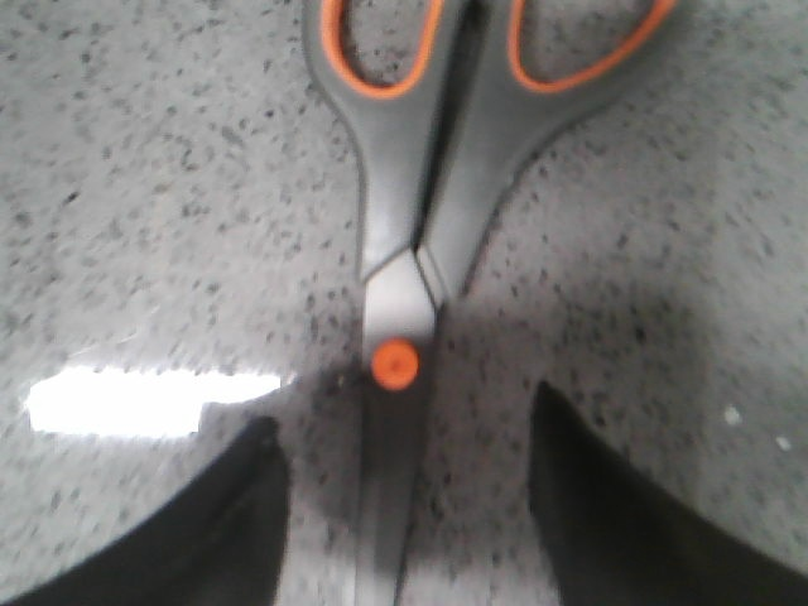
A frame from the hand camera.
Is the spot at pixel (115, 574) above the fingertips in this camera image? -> no
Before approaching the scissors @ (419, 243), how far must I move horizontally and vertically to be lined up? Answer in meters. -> 0.001 metres right, 0.033 metres up
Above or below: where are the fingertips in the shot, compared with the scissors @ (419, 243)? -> below
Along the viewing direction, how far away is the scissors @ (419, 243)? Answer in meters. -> ~0.134 metres
